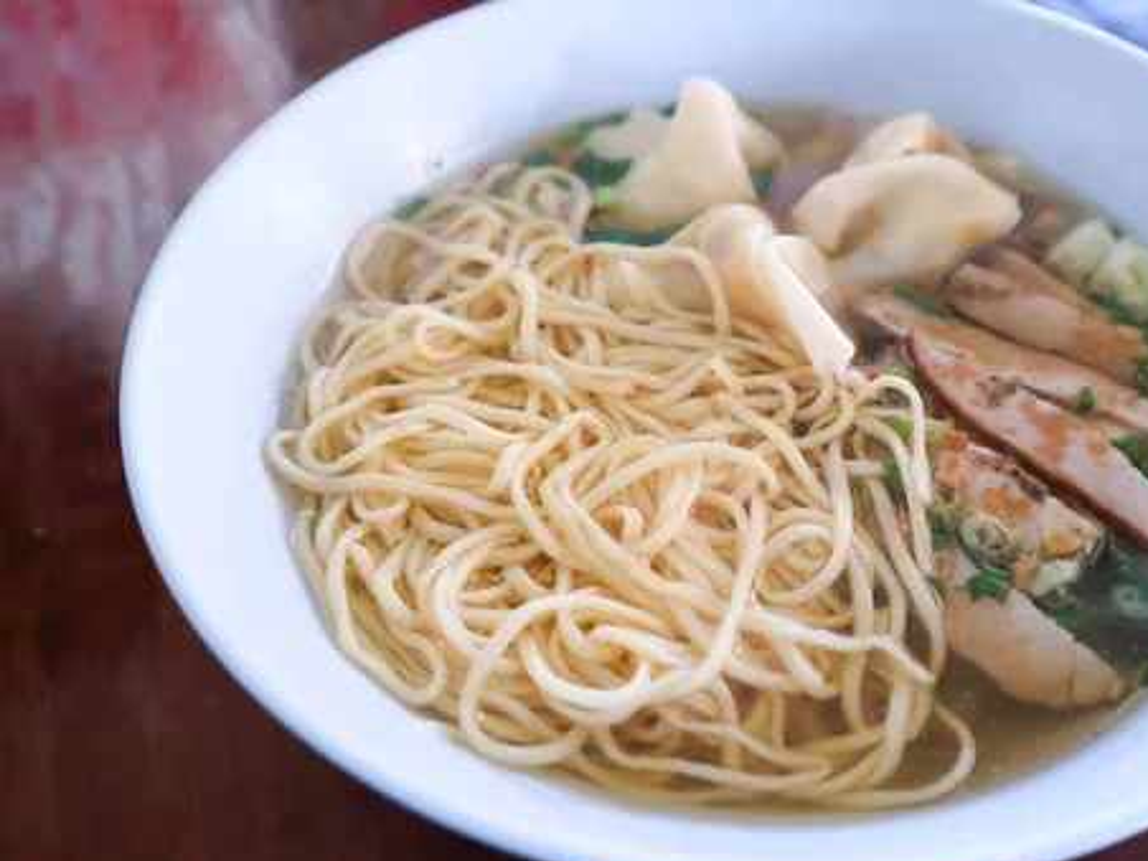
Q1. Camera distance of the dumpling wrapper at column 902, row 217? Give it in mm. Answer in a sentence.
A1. The image puts the dumpling wrapper at column 902, row 217 at a depth of 294 mm.

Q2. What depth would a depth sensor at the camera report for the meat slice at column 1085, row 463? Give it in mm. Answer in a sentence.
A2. The meat slice at column 1085, row 463 lies at roughly 267 mm from the camera.

